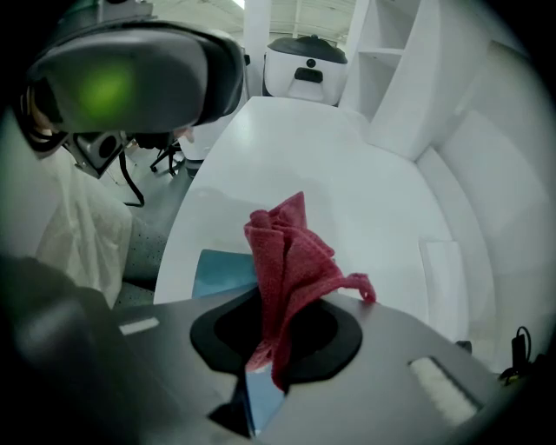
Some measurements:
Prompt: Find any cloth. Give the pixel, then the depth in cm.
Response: (290, 261), 9 centimetres

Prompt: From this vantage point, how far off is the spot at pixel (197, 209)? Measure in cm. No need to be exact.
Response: 15 centimetres

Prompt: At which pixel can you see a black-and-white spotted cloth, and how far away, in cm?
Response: The camera can't see the black-and-white spotted cloth from here.

